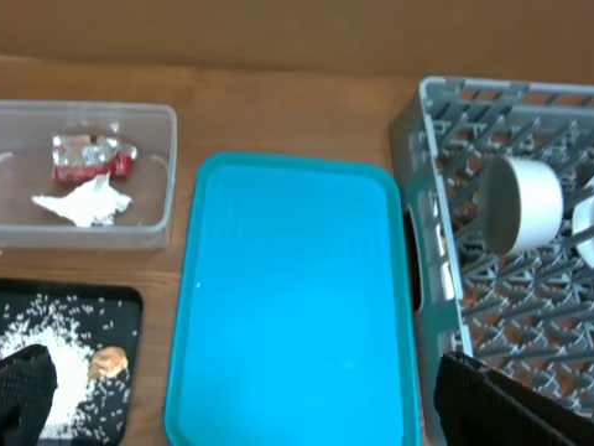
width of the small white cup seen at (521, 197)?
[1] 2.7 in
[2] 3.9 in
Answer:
2
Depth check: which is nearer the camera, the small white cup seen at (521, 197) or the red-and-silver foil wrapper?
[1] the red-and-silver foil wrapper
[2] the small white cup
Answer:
2
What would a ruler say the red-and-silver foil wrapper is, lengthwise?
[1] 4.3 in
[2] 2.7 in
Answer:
1
